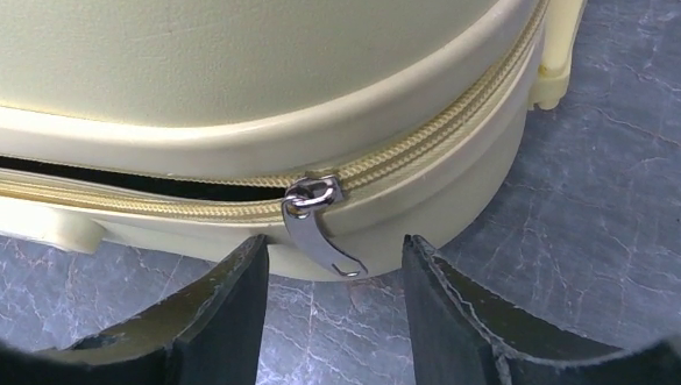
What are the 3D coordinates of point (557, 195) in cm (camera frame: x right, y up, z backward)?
(10.5, -0.2, -24.4)

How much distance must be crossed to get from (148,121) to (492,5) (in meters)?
0.087

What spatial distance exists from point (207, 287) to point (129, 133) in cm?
4.6

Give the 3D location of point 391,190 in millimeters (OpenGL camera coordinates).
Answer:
(14, 1, -140)

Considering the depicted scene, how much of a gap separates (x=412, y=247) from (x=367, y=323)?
118 mm

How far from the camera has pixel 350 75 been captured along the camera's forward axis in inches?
4.42

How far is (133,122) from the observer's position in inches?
4.68

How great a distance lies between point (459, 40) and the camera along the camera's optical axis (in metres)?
0.120

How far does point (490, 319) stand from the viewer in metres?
0.084

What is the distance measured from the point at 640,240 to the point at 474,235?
0.073 meters

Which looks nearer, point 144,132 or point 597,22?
point 144,132

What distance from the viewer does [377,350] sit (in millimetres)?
230

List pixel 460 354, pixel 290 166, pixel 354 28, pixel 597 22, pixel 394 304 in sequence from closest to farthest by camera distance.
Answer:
pixel 460 354 < pixel 354 28 < pixel 290 166 < pixel 394 304 < pixel 597 22

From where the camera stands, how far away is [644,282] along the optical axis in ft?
0.710

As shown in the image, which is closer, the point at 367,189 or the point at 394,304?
the point at 367,189

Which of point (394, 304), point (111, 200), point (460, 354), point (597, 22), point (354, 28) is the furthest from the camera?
point (597, 22)

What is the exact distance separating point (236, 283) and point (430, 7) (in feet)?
0.238

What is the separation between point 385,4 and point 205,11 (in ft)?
0.121

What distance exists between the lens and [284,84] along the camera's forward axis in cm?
11.1

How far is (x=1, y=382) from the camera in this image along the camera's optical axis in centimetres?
3.6

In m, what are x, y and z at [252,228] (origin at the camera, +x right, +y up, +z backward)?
(-0.025, -0.010, -0.144)

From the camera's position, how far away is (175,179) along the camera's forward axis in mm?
137

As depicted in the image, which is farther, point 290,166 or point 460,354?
point 290,166
